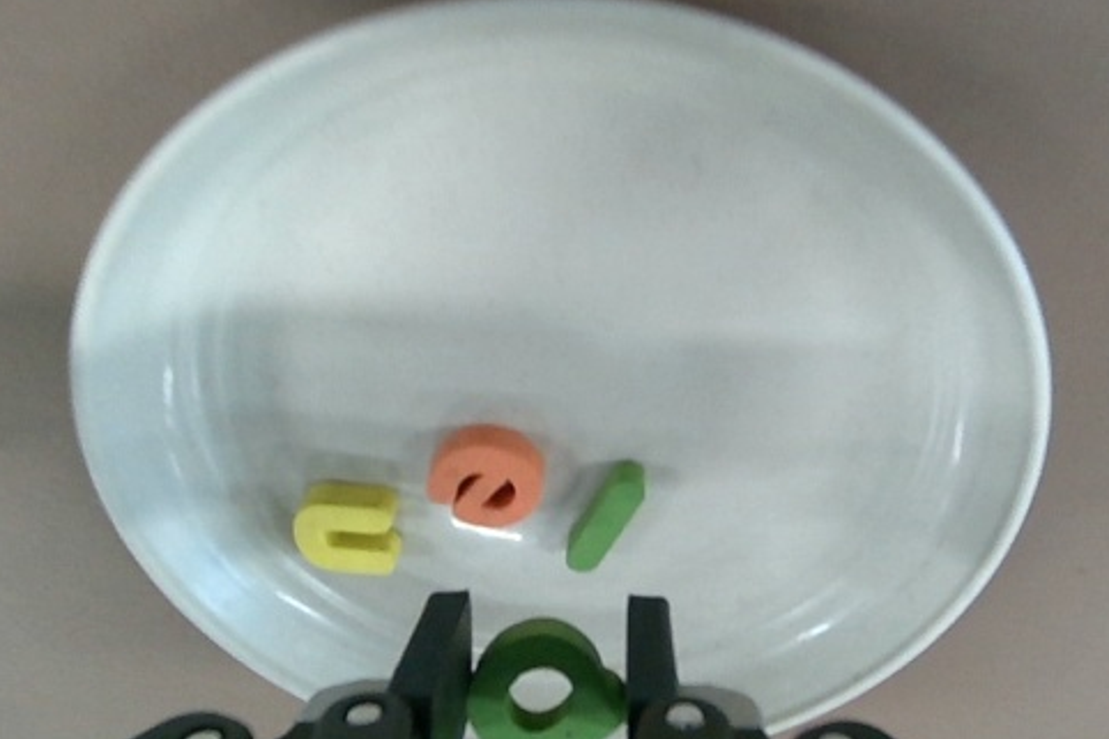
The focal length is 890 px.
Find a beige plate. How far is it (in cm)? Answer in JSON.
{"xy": [562, 183], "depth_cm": 17.6}
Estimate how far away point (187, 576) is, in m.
0.21
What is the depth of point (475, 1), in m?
0.14
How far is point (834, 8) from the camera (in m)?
0.16
